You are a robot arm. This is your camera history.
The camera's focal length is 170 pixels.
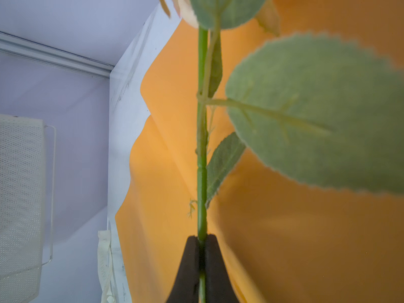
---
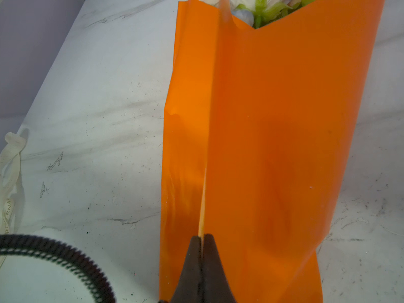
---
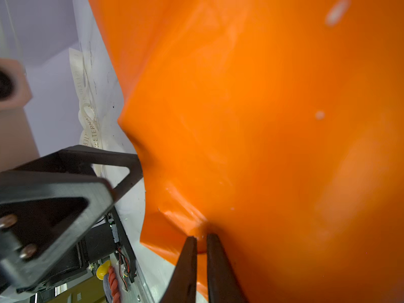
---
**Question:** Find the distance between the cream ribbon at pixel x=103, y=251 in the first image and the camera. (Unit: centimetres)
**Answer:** 43.2 centimetres

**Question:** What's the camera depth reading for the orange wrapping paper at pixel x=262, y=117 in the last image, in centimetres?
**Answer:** 5.3 centimetres

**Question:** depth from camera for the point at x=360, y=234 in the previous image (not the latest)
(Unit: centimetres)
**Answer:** 18.2 centimetres

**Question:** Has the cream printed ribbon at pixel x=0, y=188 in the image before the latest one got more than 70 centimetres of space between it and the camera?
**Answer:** no

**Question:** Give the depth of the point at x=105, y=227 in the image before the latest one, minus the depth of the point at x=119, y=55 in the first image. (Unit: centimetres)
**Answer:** -14.8 centimetres

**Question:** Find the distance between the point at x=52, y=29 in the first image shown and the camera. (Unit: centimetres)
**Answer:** 33.7 centimetres

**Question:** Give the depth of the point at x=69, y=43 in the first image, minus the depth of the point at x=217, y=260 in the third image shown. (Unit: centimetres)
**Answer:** 31.1 centimetres

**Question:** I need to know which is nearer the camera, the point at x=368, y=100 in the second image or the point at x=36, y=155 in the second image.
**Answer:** the point at x=368, y=100 in the second image

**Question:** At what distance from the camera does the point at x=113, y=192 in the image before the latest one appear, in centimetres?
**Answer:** 28.3 centimetres

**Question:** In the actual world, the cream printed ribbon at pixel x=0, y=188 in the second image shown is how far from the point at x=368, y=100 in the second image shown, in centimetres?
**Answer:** 67.9 centimetres

